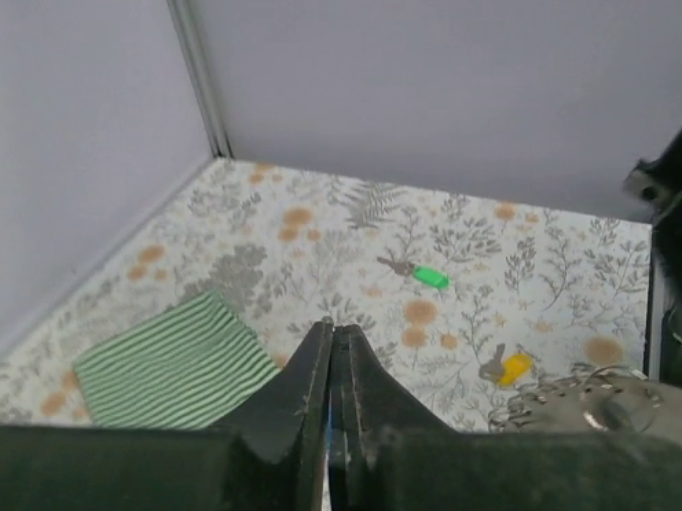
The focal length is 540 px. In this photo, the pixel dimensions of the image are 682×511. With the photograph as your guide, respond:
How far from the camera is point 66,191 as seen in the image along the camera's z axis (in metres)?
0.736

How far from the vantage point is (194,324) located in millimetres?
643

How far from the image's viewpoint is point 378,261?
71.3 centimetres

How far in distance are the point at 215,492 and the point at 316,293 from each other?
0.650 metres

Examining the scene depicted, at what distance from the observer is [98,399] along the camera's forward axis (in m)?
0.585

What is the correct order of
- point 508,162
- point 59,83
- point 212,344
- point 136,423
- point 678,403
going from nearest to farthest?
point 678,403, point 136,423, point 212,344, point 59,83, point 508,162

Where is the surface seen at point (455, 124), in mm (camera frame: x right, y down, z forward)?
(170, -194, 794)

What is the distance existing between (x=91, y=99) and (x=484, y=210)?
57.5 centimetres

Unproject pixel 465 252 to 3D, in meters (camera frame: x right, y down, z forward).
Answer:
(0.165, -0.004, 0.708)

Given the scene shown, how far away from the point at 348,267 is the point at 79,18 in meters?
0.482

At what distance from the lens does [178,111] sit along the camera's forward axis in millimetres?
908

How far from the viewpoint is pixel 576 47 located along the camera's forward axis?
2.171 ft

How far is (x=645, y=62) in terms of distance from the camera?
640 mm

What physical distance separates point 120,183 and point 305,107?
0.317 m

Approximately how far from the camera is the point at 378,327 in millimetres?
626

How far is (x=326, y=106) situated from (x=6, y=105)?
445 millimetres

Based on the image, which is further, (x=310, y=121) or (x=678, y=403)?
(x=310, y=121)

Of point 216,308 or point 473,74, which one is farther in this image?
point 473,74

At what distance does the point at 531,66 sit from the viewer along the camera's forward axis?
0.698 meters

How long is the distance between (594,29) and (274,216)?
0.490 meters

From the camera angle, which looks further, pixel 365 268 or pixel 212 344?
pixel 365 268

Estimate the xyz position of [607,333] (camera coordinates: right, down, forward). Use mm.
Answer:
(294, 86, 585)

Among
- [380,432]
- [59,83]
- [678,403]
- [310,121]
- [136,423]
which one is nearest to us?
[380,432]
